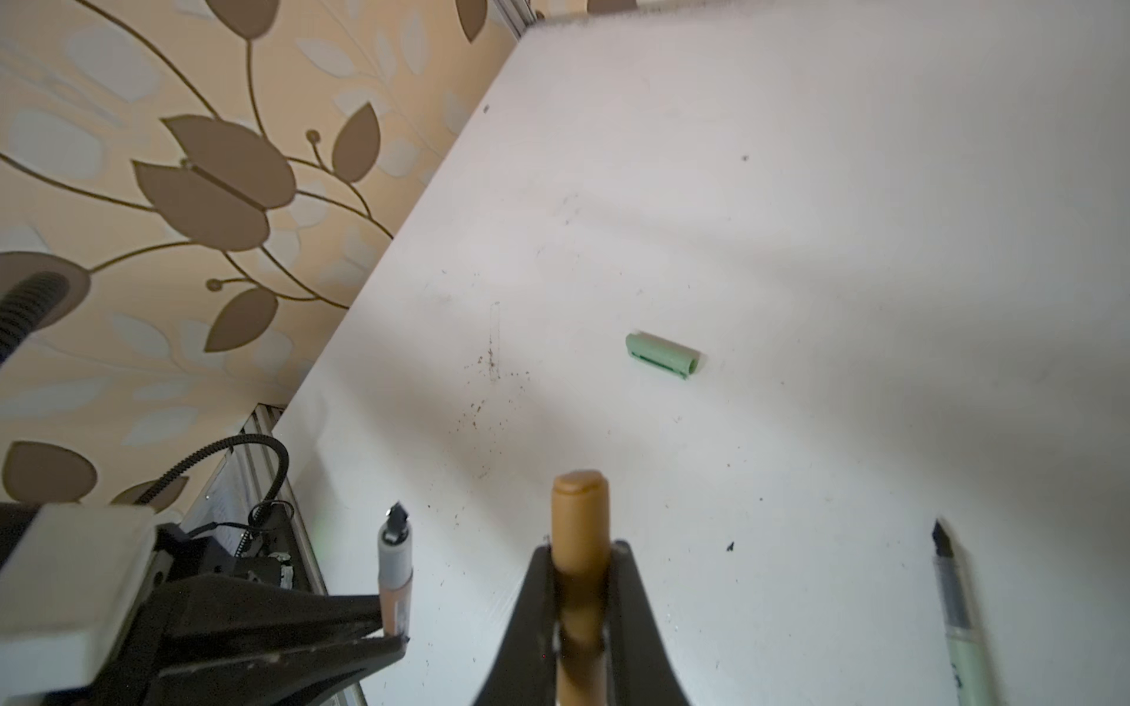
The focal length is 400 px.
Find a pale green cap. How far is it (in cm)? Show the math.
Position in the image: (664, 356)
Edges: (626, 341), (698, 367)
Apparent span = sqrt((698 - 626)^2 + (367 - 341)^2) = 77 px
Actual span: about 5.8 cm
Depth = focal length * actual span / apparent span = 400 * 5.8 / 77 = 30.1 cm
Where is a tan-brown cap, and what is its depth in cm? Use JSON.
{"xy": [580, 513], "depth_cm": 7.7}
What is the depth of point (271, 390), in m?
0.634
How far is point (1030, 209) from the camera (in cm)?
22.0
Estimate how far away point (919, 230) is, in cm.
24.4
